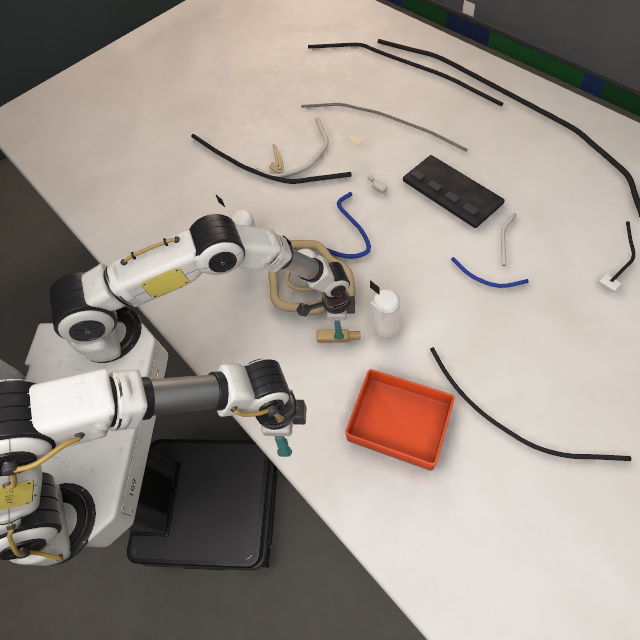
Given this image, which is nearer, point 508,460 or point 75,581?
point 508,460

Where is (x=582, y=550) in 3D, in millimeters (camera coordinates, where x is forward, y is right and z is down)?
(1059, 559, 491)

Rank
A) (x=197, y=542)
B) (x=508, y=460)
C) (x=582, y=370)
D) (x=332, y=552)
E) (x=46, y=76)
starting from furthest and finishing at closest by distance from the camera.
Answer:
(x=46, y=76)
(x=332, y=552)
(x=197, y=542)
(x=582, y=370)
(x=508, y=460)

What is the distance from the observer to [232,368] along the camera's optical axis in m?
0.675

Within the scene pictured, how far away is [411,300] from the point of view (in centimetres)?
140.2

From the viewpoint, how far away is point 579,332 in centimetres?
130.1

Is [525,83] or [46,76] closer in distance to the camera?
[525,83]

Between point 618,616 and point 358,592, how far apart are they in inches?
35.67

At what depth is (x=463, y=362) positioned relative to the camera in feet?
4.248

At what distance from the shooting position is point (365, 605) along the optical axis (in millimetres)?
1675

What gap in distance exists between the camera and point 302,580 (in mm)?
1732

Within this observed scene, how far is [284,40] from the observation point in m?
2.074

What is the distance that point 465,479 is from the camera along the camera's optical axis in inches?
45.43

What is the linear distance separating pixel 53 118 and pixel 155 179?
0.621 m

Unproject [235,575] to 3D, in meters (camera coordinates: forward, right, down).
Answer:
(1.763, -0.300, 0.907)

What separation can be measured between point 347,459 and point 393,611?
800mm

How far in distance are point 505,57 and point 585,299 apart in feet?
7.413

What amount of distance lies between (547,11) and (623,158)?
0.617 m

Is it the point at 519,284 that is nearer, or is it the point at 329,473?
the point at 329,473

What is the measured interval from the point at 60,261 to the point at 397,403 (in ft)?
6.846

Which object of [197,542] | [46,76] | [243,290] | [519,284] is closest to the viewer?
[519,284]

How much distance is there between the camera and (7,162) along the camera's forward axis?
9.839 feet

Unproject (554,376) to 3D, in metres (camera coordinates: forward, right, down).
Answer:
(1.250, 0.590, 0.142)
